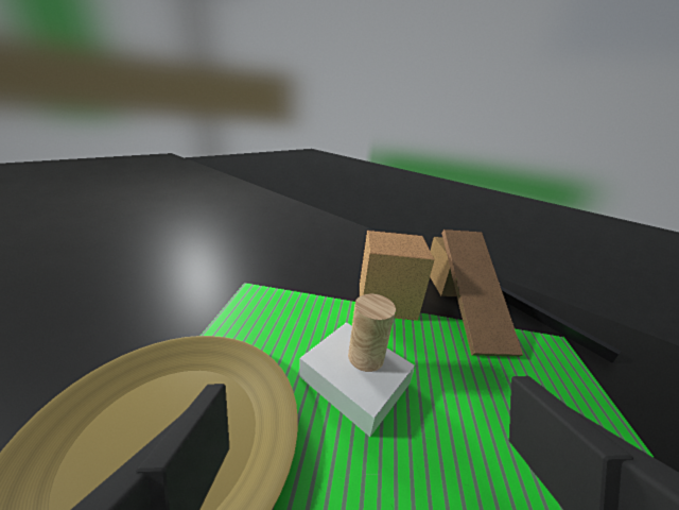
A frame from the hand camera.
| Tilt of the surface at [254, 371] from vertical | 68 degrees |
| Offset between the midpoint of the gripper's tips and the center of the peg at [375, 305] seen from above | 120 mm |
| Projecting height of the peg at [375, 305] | 58 mm |
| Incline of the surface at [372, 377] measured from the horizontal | 1 degree |
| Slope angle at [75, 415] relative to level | 22 degrees |
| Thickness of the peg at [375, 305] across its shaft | 33 mm |
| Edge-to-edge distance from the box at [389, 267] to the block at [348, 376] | 46 mm |
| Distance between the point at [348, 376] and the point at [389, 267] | 125 mm |
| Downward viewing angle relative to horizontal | 28 degrees |
